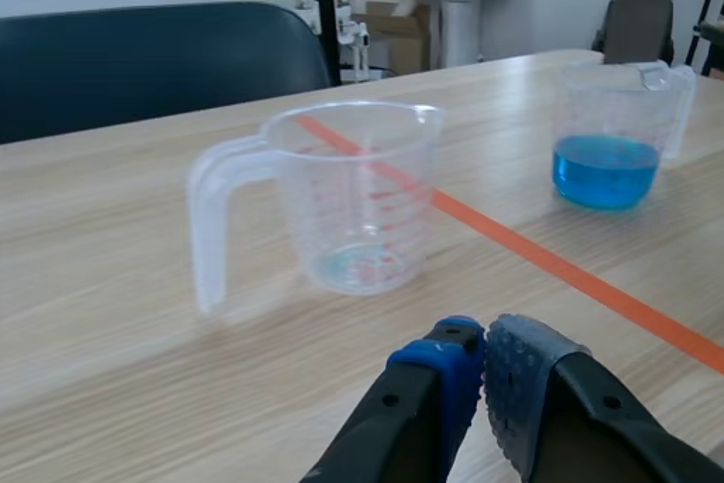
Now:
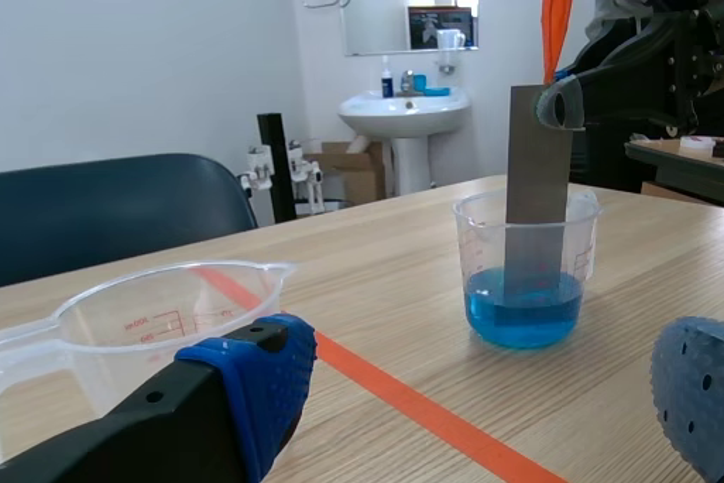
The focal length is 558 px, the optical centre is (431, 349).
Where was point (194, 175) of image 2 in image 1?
[276, 27]
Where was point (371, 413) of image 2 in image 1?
[483, 246]
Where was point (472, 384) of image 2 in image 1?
[563, 232]
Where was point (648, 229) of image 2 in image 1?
[719, 113]
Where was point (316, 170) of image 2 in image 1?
[364, 32]
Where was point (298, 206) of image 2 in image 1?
[343, 73]
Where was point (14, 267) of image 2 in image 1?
[112, 109]
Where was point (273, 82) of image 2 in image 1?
out of view
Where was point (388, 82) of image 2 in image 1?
out of view
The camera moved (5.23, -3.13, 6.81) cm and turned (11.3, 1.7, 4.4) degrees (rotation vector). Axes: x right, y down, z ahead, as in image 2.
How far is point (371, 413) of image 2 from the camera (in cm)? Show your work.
Same point in image 1: (483, 246)
Lens distortion: small
Without the rotation = (483, 246) rotated by (-11.3, -1.7, -4.4) degrees = (462, 354)
Shift in x = 462 - 371 = 91 px
Pixels from centre = 462 - 431 = 31 px
Depth = (focal length × move right - pixels from centre × move ahead) / shift = (558 × 5.23 - 31 × 6.81) / 91 = (2918.34 - 211.11) / 91 = 2707.23 / 91 = 29.7 cm
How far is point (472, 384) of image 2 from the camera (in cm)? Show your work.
Same point in image 1: (563, 232)
Lens distortion: small
Without the rotation = (563, 232) rotated by (-11.3, -1.7, -4.4) degrees = (538, 335)
Shift in x = 538 - 472 = 66 px
Pixels from centre = 538 - 431 = 107 px
Depth = (focal length × move right - pixels from centre × move ahead) / shift = (558 × 5.23 - 107 × 6.81) / 66 = (2918.34 - 728.67) / 66 = 2189.67 / 66 = 33.2 cm
